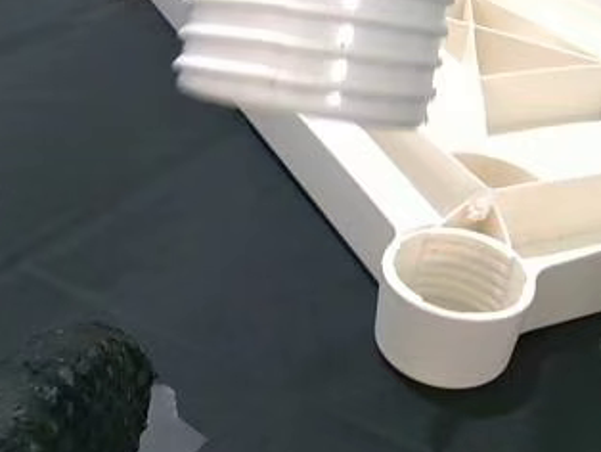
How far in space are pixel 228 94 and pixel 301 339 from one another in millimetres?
171

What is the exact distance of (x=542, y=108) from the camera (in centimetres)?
48.9

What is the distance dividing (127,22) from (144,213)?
0.27m

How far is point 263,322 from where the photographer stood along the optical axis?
0.31 meters

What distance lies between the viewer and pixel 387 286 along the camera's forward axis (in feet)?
0.92

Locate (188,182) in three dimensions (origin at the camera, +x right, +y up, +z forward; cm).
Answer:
(-5.8, 2.1, 40.2)

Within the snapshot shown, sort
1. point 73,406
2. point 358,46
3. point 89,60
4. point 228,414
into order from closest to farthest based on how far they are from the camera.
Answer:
point 73,406
point 358,46
point 228,414
point 89,60

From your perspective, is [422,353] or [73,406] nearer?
[73,406]

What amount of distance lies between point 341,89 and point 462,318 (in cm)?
14.4

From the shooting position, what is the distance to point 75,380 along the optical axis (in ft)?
0.26

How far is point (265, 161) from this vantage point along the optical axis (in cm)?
42.8

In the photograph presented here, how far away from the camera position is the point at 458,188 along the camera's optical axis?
34.6cm

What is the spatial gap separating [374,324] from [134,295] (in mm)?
100

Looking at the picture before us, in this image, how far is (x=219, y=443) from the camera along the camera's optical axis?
258 millimetres

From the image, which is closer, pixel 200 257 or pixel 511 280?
pixel 511 280

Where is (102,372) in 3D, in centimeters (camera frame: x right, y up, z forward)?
(-2.2, -1.7, 8.7)

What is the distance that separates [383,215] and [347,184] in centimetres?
3.3

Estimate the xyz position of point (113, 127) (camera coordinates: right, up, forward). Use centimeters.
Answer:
(-10.7, 5.5, 44.8)

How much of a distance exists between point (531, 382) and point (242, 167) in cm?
19.8

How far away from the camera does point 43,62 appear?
0.52 m

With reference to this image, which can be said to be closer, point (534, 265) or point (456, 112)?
point (534, 265)

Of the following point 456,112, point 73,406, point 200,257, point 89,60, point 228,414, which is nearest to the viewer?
point 73,406

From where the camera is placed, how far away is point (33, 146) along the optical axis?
0.42m
